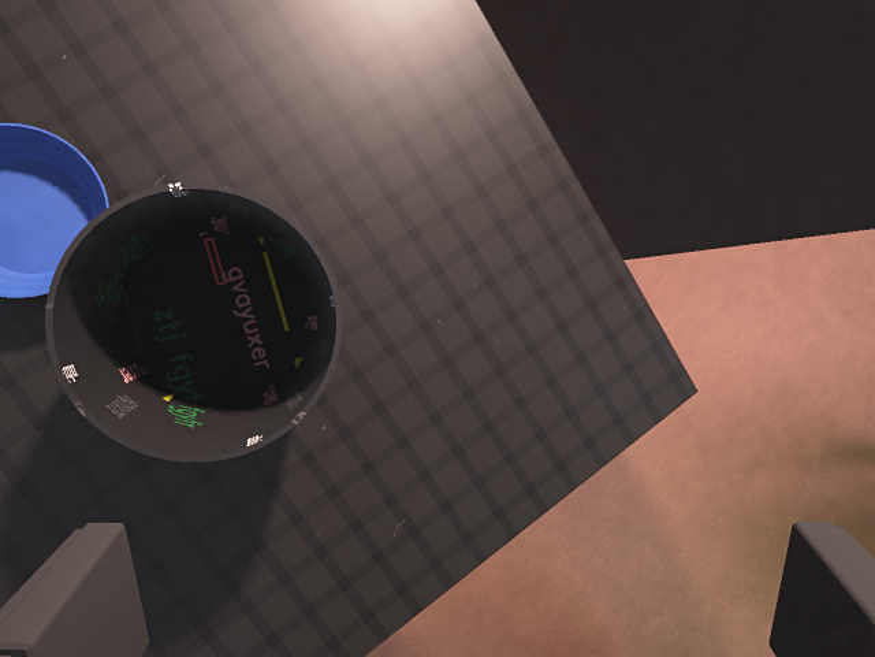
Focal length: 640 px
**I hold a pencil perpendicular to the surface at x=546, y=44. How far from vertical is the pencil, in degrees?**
90

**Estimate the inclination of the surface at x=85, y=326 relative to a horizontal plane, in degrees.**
87

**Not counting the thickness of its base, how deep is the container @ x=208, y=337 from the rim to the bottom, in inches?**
4.2

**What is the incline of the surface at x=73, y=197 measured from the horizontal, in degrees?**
0

